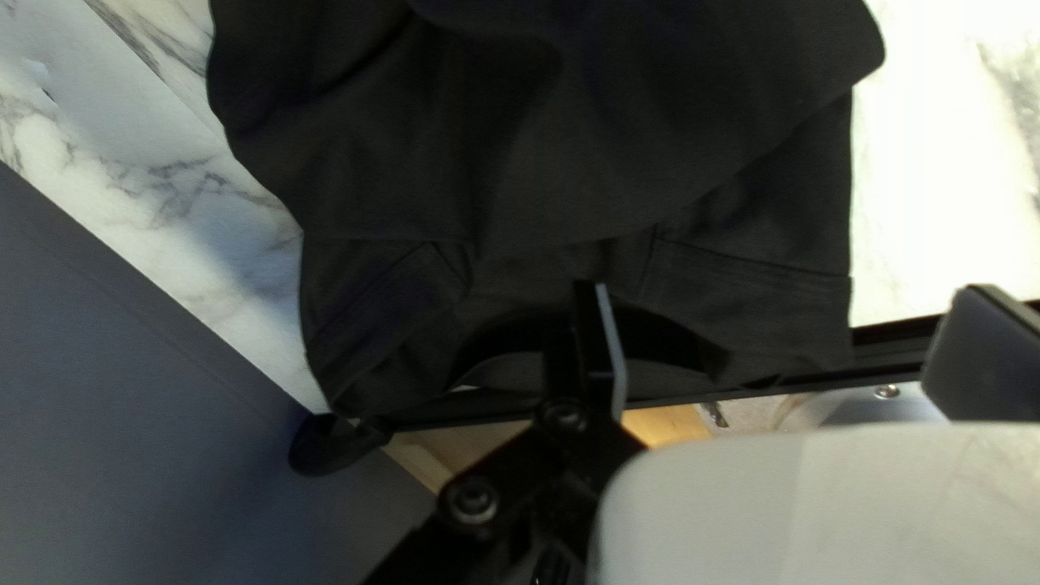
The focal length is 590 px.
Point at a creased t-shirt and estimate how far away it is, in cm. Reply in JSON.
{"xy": [482, 138], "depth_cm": 18.9}
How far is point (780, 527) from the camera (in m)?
0.065
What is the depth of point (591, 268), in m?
0.222
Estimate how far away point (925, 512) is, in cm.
6.6
